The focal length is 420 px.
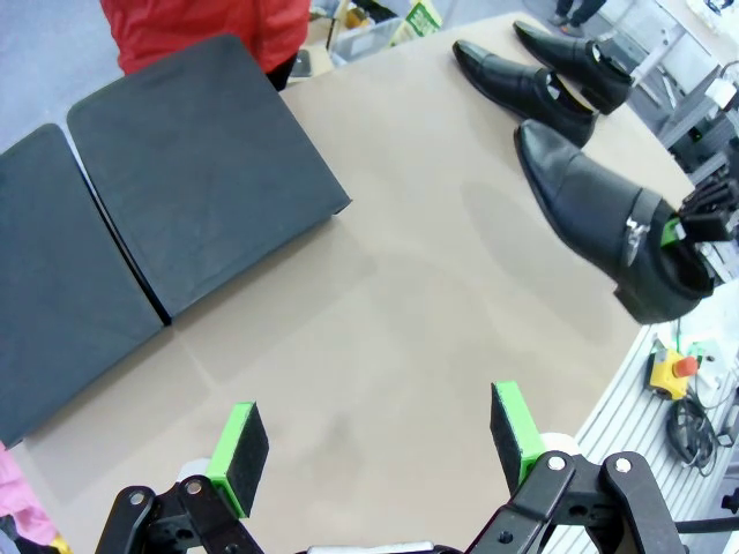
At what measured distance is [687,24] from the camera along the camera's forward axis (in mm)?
1419

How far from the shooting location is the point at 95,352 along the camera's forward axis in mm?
311

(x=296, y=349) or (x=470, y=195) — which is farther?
(x=470, y=195)

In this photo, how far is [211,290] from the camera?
0.359m

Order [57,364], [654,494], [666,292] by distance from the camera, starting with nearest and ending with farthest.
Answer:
[654,494], [57,364], [666,292]

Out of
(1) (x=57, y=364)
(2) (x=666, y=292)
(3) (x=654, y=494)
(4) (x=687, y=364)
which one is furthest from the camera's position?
(4) (x=687, y=364)

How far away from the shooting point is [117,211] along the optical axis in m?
0.332

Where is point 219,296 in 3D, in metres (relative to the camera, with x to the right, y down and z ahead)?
(-0.160, 0.013, 0.421)

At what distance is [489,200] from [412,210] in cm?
11.7

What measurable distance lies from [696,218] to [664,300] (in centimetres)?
9.0

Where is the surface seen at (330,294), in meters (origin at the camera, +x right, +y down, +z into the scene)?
(-0.045, 0.012, 0.451)

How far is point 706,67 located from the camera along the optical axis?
6.742ft

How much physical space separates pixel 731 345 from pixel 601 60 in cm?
62.5

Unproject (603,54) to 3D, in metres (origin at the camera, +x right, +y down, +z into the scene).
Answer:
(0.454, -0.451, 0.650)

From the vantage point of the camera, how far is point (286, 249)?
45.6 cm

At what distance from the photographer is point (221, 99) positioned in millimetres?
382

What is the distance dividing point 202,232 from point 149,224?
2.03 inches

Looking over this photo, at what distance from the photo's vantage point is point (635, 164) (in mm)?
680

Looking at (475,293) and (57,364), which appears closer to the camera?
(57,364)

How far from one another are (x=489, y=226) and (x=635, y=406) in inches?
18.73

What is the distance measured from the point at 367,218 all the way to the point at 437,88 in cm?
27.7

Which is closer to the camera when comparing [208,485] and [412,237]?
[208,485]

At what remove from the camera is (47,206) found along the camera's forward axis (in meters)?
0.305
